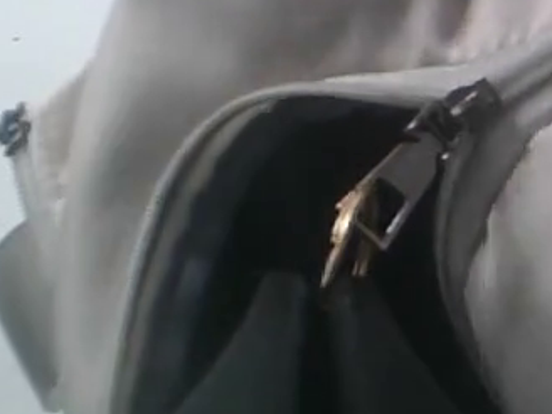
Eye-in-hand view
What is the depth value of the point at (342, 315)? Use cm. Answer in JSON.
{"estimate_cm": 10.5}

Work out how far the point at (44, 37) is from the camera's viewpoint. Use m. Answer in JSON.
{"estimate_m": 0.368}

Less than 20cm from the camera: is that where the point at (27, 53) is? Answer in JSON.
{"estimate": false}

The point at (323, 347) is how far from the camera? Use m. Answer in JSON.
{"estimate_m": 0.106}

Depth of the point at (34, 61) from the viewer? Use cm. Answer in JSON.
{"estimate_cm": 36.5}

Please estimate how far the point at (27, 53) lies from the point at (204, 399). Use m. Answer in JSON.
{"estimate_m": 0.311}

